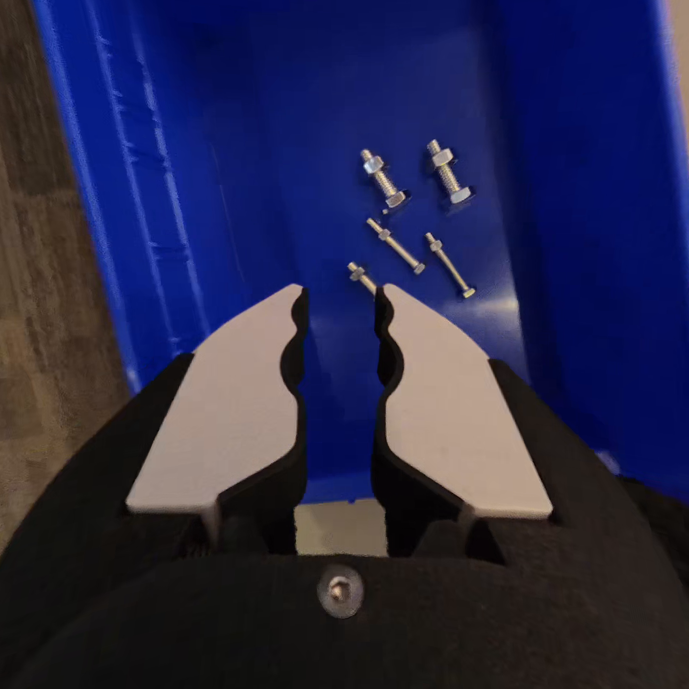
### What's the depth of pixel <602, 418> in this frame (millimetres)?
196

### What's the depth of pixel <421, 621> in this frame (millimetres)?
50

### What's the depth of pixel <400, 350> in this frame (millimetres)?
98

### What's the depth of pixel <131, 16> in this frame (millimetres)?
189

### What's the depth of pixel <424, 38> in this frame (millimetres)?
210

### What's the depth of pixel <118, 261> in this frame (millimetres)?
166

